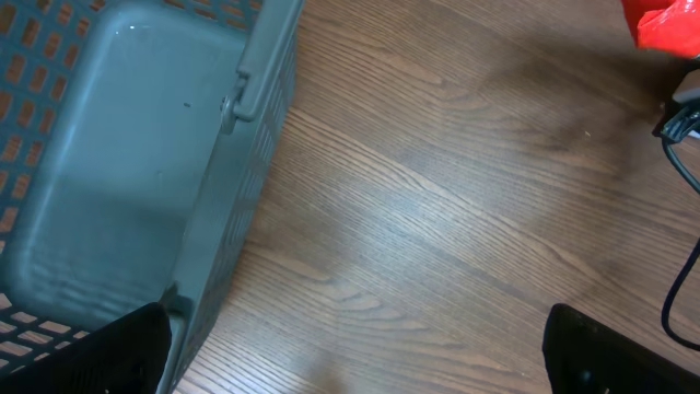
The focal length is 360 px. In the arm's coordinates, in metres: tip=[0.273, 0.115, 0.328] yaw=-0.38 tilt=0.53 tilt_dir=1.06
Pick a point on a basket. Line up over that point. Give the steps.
Basket: at (147, 82)
Where the gripper would land: (329, 244)
Error right in the picture ≈ -0.217 m
Error up in the picture ≈ 0.187 m
Picture right, in the arm's axes = (cos(yaw), sin(yaw)) = (cos(-0.38), sin(-0.38)) = (0.929, -0.371)
Picture up, in the arm's axes = (-sin(yaw), cos(yaw)) = (0.371, 0.929)
Move = error right × picture right + error up × picture up = -0.217 × (0.929, -0.371) + 0.187 × (0.371, 0.929) = (-0.132, 0.254) m
Goal = tip + move = (0.273, 0.115) + (-0.132, 0.254) = (0.141, 0.369) m
Distance to move = √((-0.132)² + 0.254²) = 0.286 m
Lined up already (within 0.02 m)? 0.286 ≥ 0.02, so no
